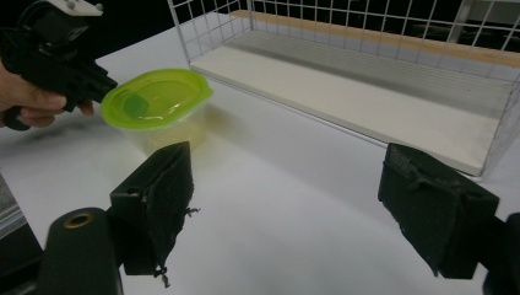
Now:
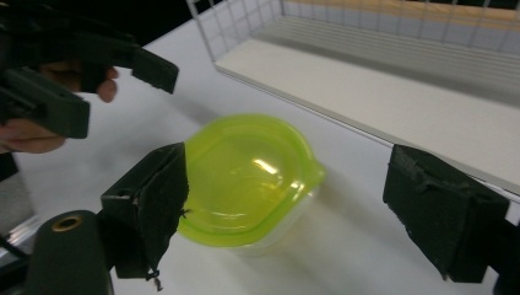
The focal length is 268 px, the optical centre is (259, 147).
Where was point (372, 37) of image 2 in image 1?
[323, 50]
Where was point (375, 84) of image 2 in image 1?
[324, 82]
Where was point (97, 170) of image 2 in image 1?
[75, 145]
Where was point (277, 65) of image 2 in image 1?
[246, 67]
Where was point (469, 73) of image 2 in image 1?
[392, 77]
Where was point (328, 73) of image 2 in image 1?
[287, 73]
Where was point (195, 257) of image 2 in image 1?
hidden
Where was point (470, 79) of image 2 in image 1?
[392, 81]
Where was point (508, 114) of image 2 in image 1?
[415, 105]
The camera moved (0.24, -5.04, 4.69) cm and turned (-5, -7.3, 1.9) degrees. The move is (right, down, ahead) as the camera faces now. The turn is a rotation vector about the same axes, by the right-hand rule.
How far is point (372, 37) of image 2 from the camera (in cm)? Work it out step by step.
Same point in image 1: (323, 50)
Lens distortion: small
Corrected for the turn = (323, 50) rotated by (5, 7.3, -1.9) degrees = (360, 15)
Parallax in y = 15 - 37 = -22 px
Pixels from centre = 15 - 147 = -132 px
Depth = (focal length * move down - pixels from centre * move ahead) / parallax = (268 * (-5.04) - (-132) * 4.69) / (-22) = (-1350.72 - (-619.08)) / (-22) = -731.64 / (-22) = 33.3 cm
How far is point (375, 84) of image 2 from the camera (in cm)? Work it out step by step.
Same point in image 1: (324, 82)
Lens distortion: small
Corrected for the turn = (324, 82) rotated by (5, 7.3, -1.9) degrees = (361, 51)
Parallax in y = 51 - 84 = -33 px
Pixels from centre = 51 - 147 = -96 px
Depth = (focal length * move down - pixels from centre * move ahead) / parallax = (268 * (-5.04) - (-96) * 4.69) / (-33) = (-1350.72 - (-450.24)) / (-33) = -900.48 / (-33) = 27.3 cm
